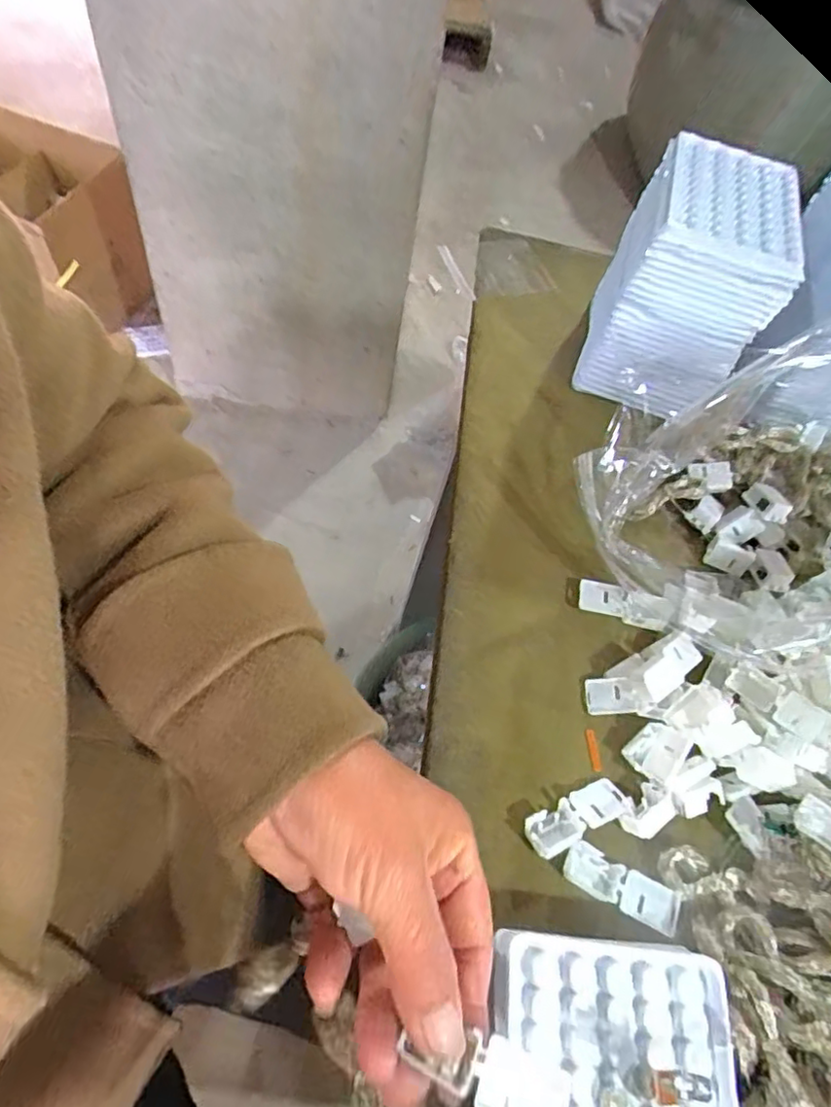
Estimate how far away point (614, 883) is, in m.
0.291
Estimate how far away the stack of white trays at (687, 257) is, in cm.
43.9
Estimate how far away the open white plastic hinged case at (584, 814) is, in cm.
30.7
